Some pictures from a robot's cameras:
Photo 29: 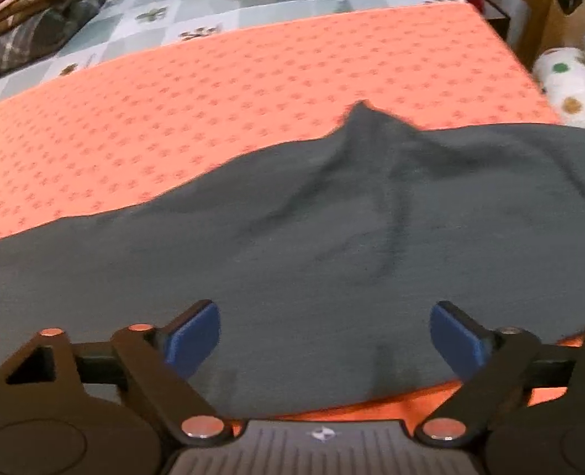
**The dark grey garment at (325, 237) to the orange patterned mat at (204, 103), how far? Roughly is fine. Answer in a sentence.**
I'd say 21 cm.

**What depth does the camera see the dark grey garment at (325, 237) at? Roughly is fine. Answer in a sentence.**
I'd say 26 cm.

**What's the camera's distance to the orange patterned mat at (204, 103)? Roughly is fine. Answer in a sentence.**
It's 38 cm away.

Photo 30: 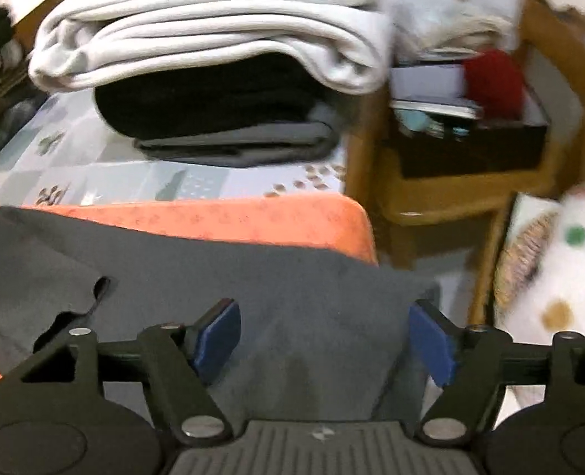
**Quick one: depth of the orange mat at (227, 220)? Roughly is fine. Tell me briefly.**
Estimated at 34 cm.

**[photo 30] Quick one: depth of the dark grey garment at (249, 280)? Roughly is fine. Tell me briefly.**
Roughly 27 cm.

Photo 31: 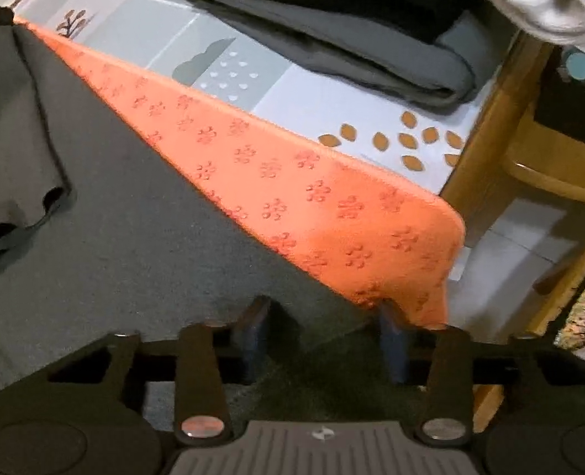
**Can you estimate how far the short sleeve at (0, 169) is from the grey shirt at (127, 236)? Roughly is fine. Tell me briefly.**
approx 14 cm

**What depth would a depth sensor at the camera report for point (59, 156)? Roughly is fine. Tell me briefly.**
22 cm from the camera.

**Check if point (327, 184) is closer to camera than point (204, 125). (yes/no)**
yes

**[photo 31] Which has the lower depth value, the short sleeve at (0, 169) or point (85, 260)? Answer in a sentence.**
Pretty sure it's point (85, 260).

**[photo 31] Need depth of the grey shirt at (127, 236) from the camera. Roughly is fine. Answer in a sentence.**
That's 19 cm.

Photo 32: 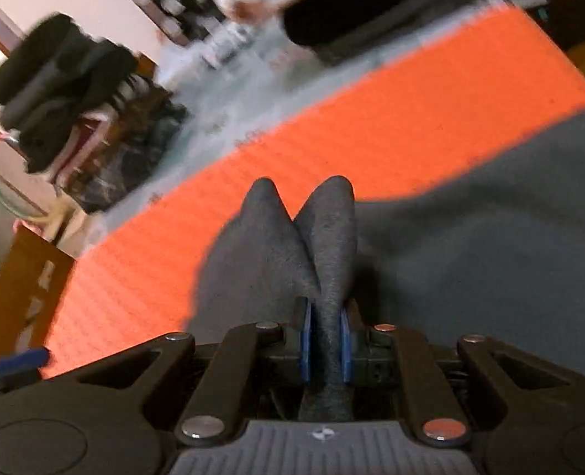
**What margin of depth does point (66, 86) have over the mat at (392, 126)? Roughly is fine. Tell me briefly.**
About 23 cm.

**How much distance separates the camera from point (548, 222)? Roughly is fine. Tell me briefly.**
19 cm, roughly.

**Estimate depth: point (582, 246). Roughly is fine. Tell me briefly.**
Approximately 17 cm.

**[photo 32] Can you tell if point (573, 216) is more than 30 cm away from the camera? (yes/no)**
no

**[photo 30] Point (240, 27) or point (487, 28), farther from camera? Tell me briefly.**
Farther: point (487, 28)

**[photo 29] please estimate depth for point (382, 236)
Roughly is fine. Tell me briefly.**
25 cm or so.

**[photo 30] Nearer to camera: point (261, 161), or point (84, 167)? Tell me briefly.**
Point (261, 161), I think.

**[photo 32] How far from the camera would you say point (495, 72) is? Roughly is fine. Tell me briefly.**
30 cm, roughly.

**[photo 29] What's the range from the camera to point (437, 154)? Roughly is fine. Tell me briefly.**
About 27 cm from the camera.

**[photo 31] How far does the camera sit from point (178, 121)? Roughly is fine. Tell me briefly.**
Roughly 22 cm.

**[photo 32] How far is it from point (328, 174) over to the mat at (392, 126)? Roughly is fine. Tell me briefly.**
Straight line: 7 cm.

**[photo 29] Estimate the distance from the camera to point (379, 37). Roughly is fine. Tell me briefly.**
41 cm or so.

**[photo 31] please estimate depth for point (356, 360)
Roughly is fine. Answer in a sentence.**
It's roughly 14 cm from the lens.

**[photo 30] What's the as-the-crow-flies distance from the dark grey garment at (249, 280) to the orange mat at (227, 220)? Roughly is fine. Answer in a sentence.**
The distance is about 8 cm.

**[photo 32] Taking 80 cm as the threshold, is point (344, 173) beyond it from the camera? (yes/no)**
no

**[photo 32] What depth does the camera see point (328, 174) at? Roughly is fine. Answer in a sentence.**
The camera is 37 cm from point (328, 174).

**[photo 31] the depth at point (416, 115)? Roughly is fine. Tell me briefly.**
Looks like 19 cm.

